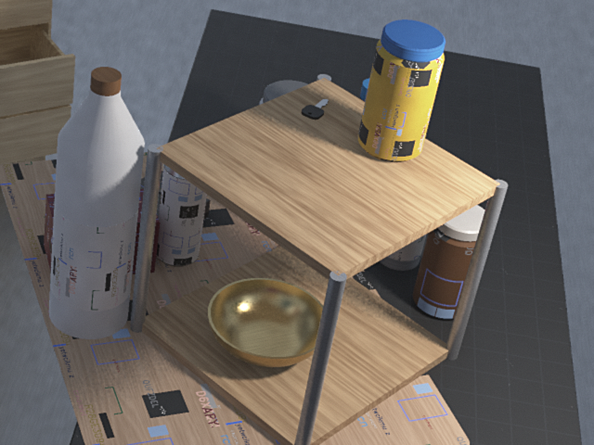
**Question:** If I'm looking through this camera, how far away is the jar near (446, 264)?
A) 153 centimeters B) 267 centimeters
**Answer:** A)

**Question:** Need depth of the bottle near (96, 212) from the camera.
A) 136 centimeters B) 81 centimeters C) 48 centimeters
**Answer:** A)

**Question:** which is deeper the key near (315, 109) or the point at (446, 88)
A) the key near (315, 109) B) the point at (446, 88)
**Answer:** B)

